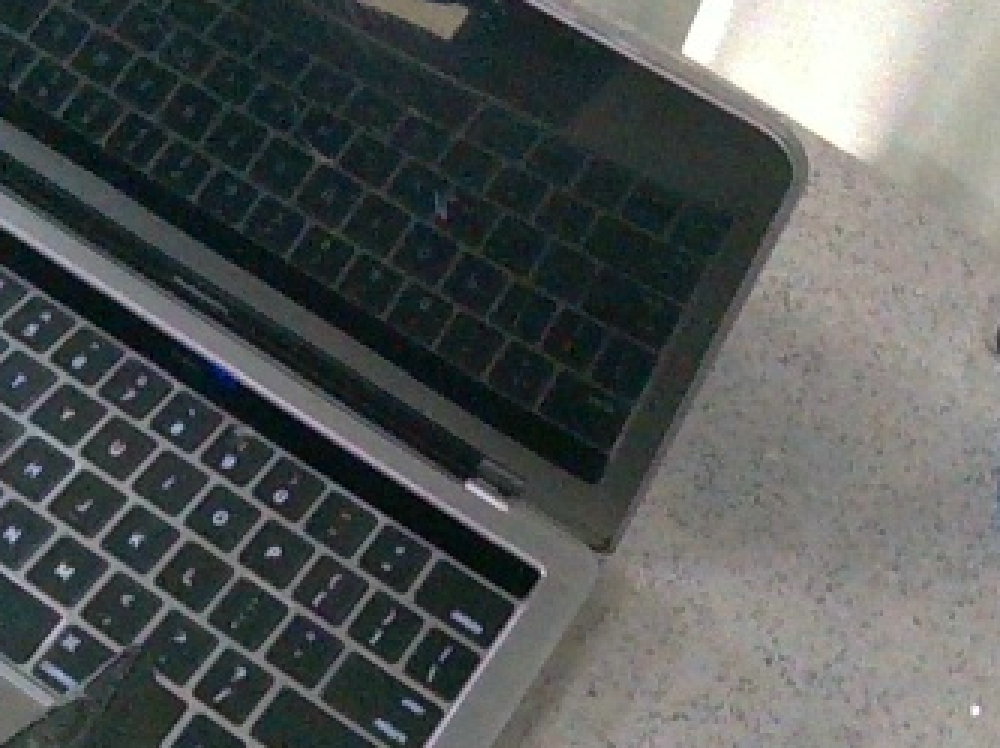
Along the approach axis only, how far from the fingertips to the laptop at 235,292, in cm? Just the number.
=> 23.7
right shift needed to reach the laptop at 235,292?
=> No.
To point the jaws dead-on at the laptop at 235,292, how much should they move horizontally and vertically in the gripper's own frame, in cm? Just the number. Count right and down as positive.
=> -9.4, 7.1
